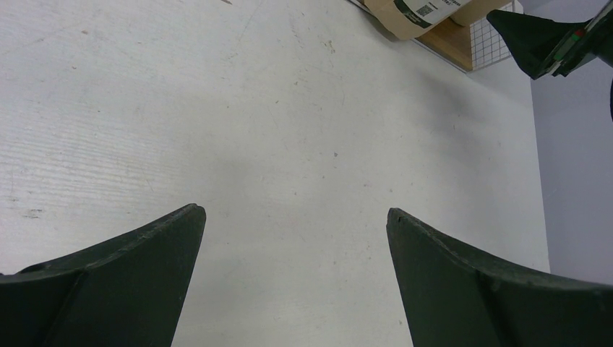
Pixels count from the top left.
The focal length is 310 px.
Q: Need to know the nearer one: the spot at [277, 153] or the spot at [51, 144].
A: The spot at [51, 144]
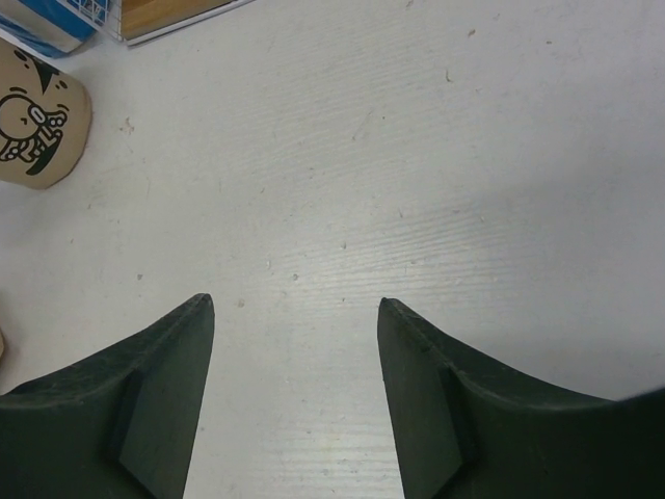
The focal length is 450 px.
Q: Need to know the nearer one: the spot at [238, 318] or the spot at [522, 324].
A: The spot at [522, 324]
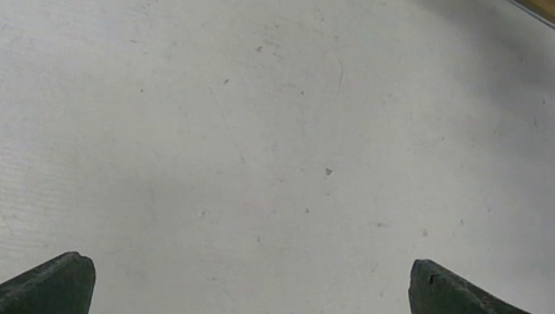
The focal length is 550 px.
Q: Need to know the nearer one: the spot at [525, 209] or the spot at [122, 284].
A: The spot at [122, 284]
